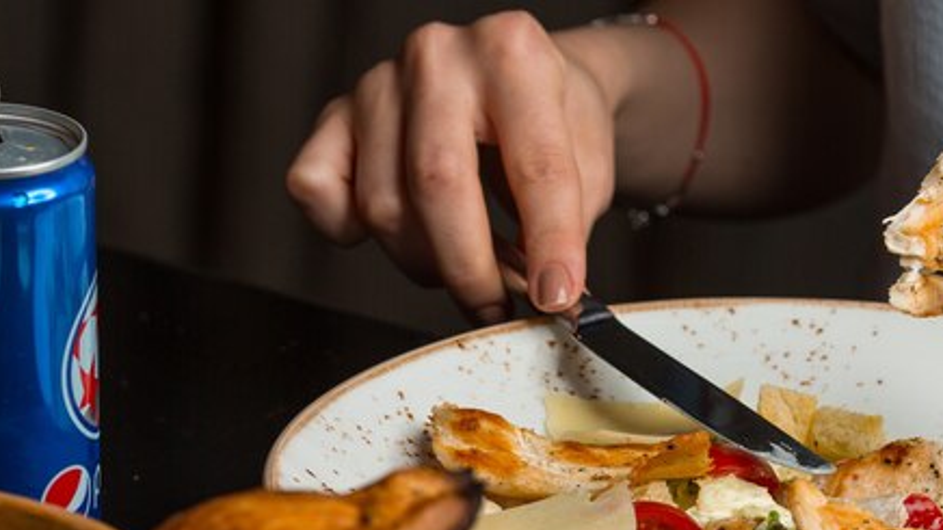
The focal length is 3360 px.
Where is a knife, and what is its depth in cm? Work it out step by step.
Position in the image: (669, 377)
Opposite edges: (500, 260), (825, 472)
Apparent span = √((825 − 500)² + (472 − 260)²) = 388 px
Actual span ≈ 11.0 cm
Depth = focal length × actual span / apparent span = 3360 × 11.0 / 388 = 95.3 cm
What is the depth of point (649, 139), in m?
1.263
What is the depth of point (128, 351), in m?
1.080
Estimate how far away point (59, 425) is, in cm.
84.4
